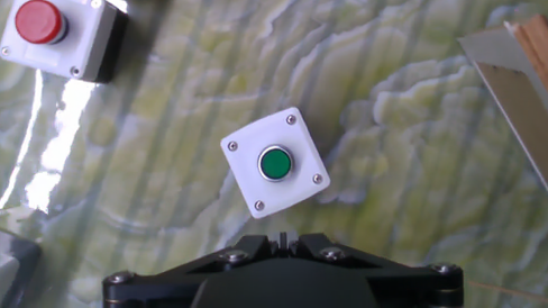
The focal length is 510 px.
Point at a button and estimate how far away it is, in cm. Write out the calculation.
Pixel: (40, 23)
Endpoints: (41, 0), (41, 43)
Size in pixels = 43 - 0 = 43 px
True size ≈ 3.3 cm
Distance = focal length · true size / size in pixels = 510 · 3.3 / 43 = 39.1 cm
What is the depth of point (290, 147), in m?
0.409
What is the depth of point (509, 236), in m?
0.484
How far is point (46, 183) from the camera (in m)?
0.476
